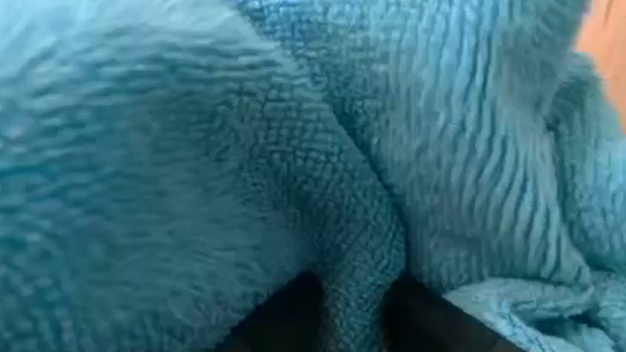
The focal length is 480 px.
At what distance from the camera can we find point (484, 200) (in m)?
0.09

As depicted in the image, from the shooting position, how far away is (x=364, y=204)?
87mm

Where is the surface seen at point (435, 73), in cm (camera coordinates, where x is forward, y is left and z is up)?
(8.4, -2.1, 1.8)

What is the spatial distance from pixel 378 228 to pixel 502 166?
2.5 centimetres

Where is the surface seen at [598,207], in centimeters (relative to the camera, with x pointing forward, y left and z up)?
(9.4, -5.6, -0.6)

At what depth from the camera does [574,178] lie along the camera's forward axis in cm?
9.6

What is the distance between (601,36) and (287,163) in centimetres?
14.4

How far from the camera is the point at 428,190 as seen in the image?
8.6 centimetres

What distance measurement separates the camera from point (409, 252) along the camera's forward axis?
0.302ft

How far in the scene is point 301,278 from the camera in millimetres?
96

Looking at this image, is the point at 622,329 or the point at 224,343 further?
the point at 622,329

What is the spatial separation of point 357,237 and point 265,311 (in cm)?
2.2

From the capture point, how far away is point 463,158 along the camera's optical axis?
0.280 feet

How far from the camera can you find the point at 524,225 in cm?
8.6

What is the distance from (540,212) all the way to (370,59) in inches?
1.62

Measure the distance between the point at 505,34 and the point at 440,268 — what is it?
43 mm

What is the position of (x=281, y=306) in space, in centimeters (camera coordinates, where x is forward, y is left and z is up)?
(8.2, 0.5, -2.3)

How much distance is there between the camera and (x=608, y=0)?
172 mm

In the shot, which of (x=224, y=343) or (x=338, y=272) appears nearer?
(x=224, y=343)

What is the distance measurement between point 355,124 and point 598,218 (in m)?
0.05
